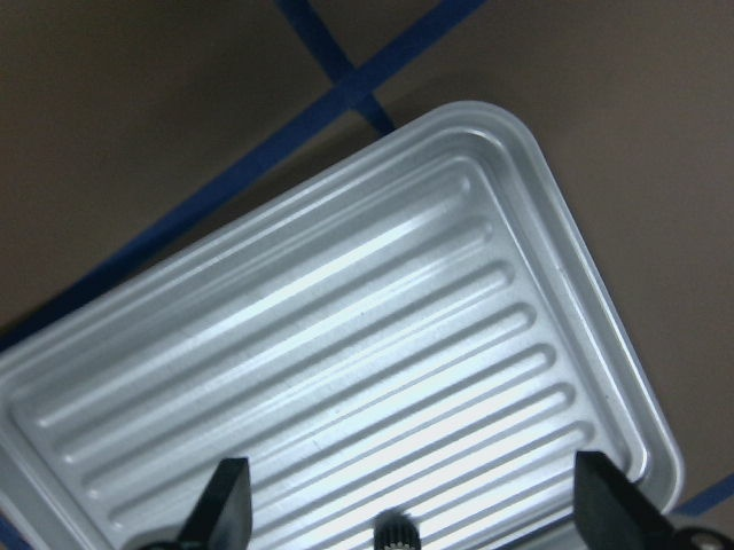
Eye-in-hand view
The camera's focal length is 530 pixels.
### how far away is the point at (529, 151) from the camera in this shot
7.9 inches

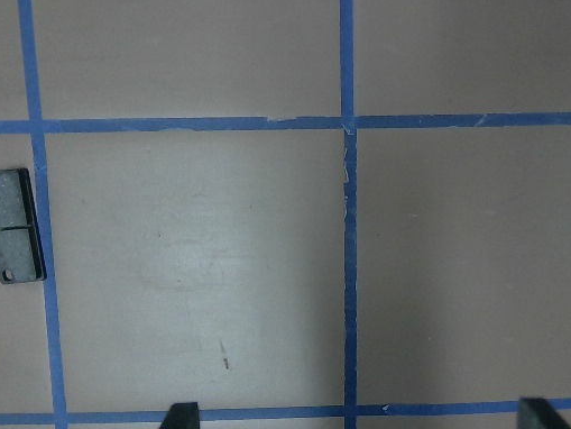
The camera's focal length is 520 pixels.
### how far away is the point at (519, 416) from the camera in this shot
5.5 inches

